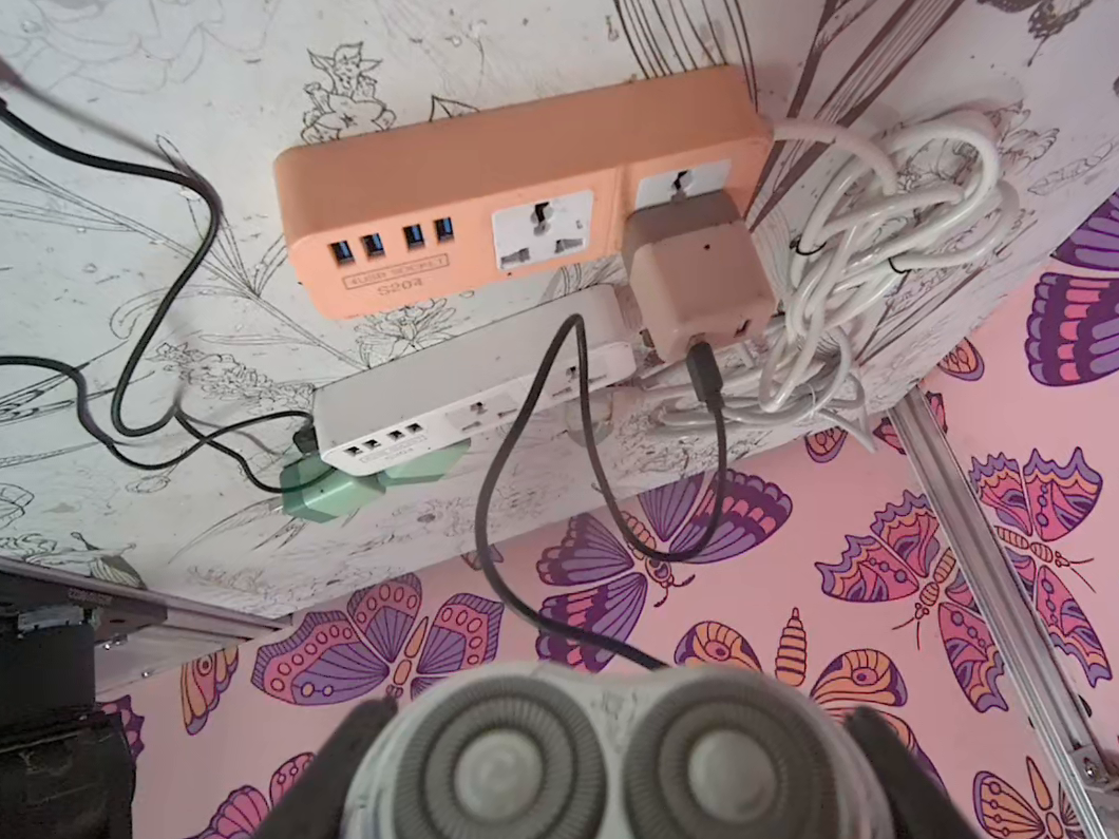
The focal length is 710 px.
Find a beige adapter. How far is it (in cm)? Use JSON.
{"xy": [690, 285], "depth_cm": 23.7}
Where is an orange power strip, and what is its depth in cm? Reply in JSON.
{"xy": [516, 206], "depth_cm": 22.6}
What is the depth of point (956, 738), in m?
0.712
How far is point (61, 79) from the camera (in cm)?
17.6
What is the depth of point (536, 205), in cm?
22.8
